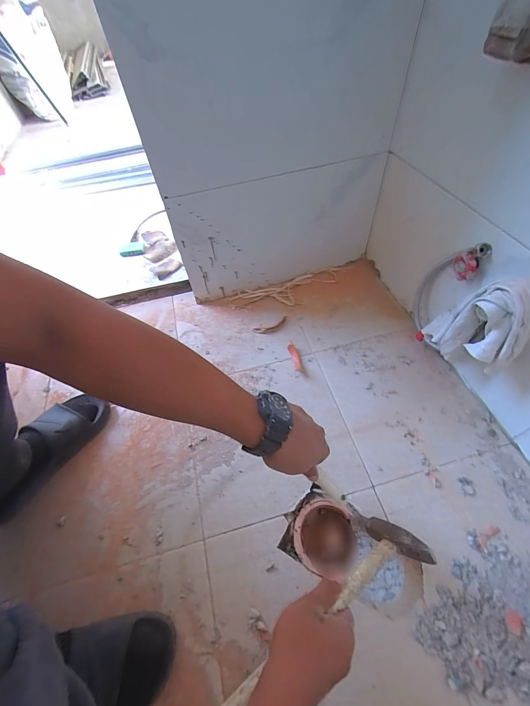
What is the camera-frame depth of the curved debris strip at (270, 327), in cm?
74.0
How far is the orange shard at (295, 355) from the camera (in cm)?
67.7
